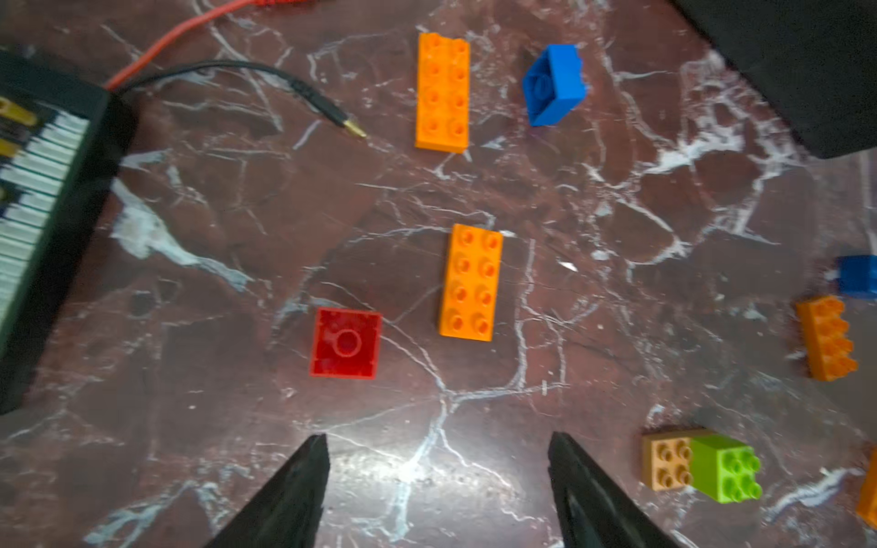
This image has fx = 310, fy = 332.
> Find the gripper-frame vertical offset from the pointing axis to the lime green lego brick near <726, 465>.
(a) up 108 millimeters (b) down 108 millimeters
(b)
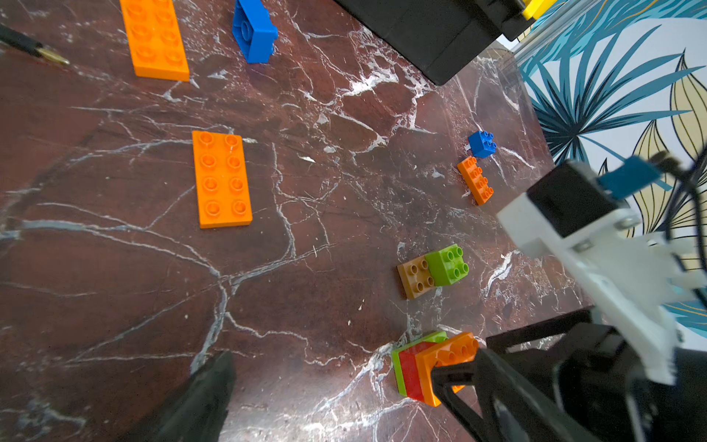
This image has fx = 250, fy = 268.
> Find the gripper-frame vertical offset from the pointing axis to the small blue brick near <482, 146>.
Up 12 millimeters.
